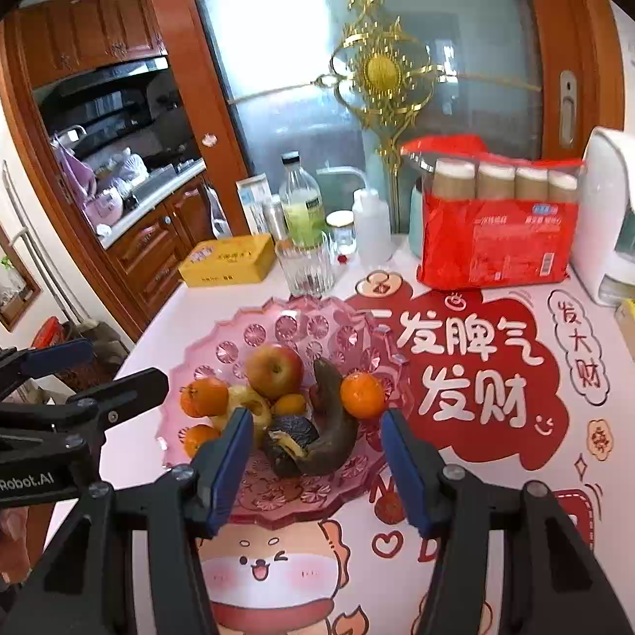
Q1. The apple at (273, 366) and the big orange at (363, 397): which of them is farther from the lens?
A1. The apple.

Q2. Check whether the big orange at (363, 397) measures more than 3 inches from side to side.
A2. No.

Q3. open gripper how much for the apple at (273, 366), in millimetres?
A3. 64 millimetres.

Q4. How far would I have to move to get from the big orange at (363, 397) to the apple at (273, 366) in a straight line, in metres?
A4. 0.111 metres.

